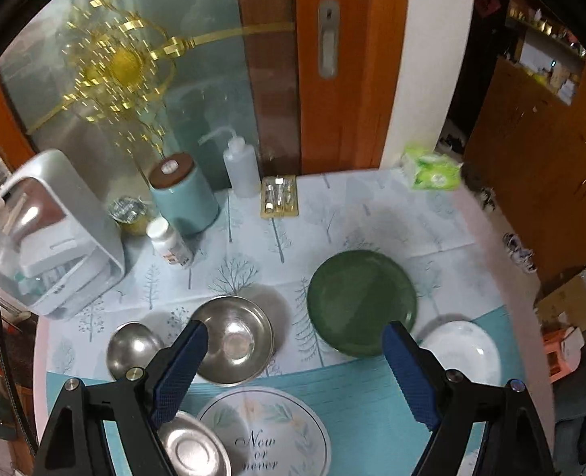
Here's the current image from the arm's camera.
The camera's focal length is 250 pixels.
**Question:** What depth does the camera see the spot at (497,285) at?
**Answer:** 0.359 m

**Question:** Estimate the distance between the camera and the spot at (347,234).
**Answer:** 0.441 m

**Question:** How far apart, point to point, are the spot at (202,446) and the spot at (317,79)?
**Answer:** 0.626 m

**Question:** Which is nearer to us in this shot, the spot at (202,446) or the spot at (181,195)?
**Answer:** the spot at (202,446)

**Question:** Which is at a greater distance from the camera, the spot at (317,79) or the spot at (258,437)?
**Answer:** the spot at (317,79)

